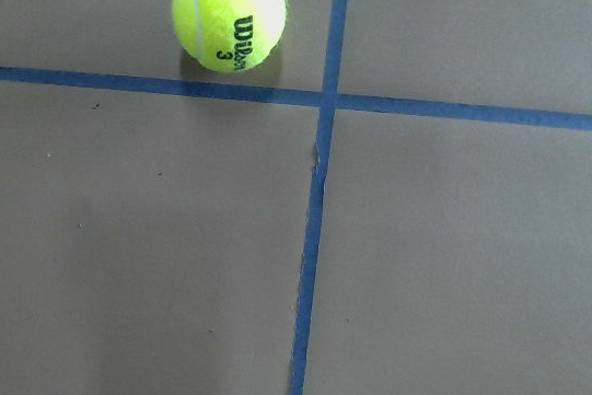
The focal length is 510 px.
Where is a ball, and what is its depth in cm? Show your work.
Pixel: (231, 34)
Edge pixels: (176, 35), (281, 35)
Size in the image = 281 − 176 = 105 px
Actual size ≈ 6.3 cm
Depth = focal length × actual size ÷ size in the image = 510 × 6.3 ÷ 105 = 30.6 cm
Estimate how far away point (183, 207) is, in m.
0.353
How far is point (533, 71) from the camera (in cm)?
33.3
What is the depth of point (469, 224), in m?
0.340
